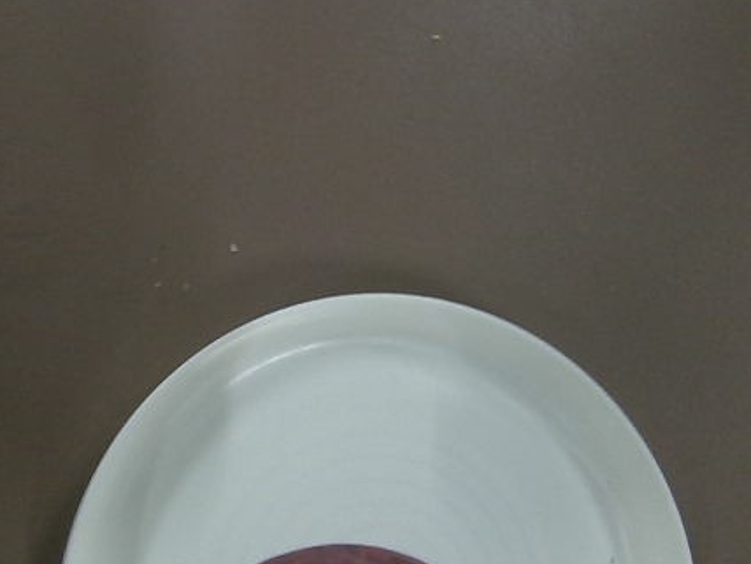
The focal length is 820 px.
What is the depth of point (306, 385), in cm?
25.1
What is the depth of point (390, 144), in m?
0.271
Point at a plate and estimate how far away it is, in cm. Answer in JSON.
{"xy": [414, 426], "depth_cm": 25.3}
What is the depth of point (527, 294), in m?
0.270
